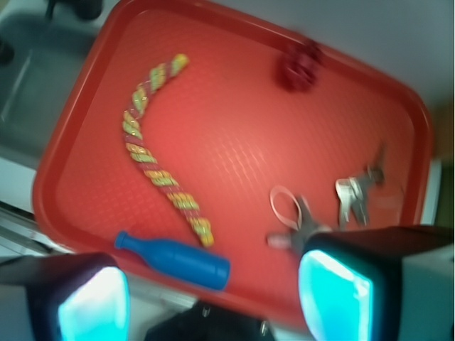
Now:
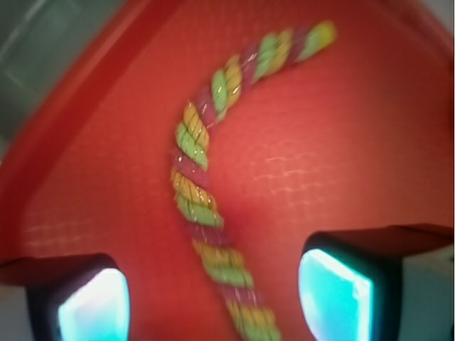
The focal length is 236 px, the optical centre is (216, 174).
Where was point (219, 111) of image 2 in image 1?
[139, 110]
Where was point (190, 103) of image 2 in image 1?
[125, 110]
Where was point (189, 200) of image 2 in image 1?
[136, 153]
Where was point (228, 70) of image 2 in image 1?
[138, 90]
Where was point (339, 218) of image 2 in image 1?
[216, 145]
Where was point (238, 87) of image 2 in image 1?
[146, 96]
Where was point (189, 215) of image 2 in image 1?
[138, 160]
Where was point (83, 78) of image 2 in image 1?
[71, 112]
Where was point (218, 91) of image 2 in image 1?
[136, 101]
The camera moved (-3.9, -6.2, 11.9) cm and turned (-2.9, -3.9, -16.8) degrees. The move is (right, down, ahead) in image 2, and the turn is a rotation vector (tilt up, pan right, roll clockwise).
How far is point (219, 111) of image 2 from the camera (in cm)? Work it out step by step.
Same point in image 1: (139, 110)
Lens distortion: small
Without the rotation = (139, 110) rotated by (2.9, 3.9, 16.8) degrees = (178, 81)
Parallax in x = 178 - 219 = -41 px
Pixels from centre = 178 - 216 = -38 px
Depth = (focal length * move right - pixels from centre * move ahead) / parallax = (236 * (-3.9) - (-38) * 11.9) / (-41) = (-920.4 - (-452.2)) / (-41) = -468.2 / (-41) = 11.4 cm
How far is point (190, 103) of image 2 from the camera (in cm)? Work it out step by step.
Same point in image 1: (125, 110)
Lens distortion: small
Without the rotation = (125, 110) rotated by (2.9, 3.9, 16.8) degrees = (165, 77)
Parallax in y = 77 - 103 = -26 px
Pixels from centre = 77 - 174 = -97 px
Depth = (focal length * move down - pixels from centre * move ahead) / parallax = (236 * (-6.2) - (-97) * 11.9) / (-26) = (-1463.2 - (-1154.3)) / (-26) = -308.9 / (-26) = 11.9 cm
